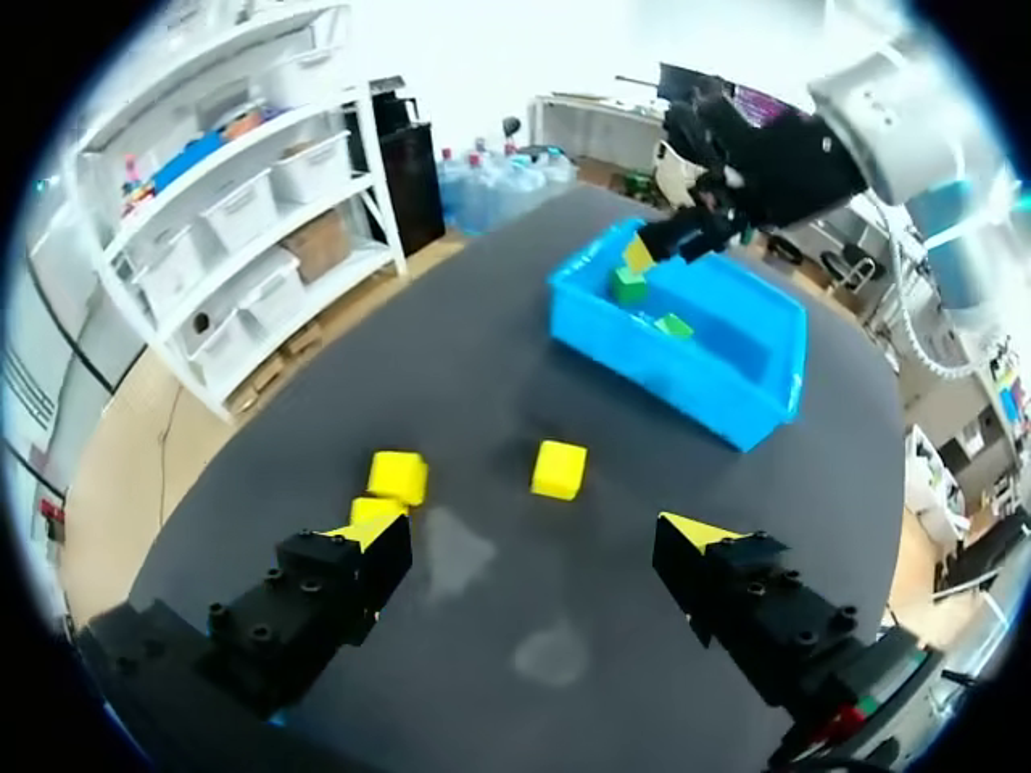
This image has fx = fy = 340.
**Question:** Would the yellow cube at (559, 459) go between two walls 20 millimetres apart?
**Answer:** No

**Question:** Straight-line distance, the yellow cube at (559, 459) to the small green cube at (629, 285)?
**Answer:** Straight line: 207 millimetres.

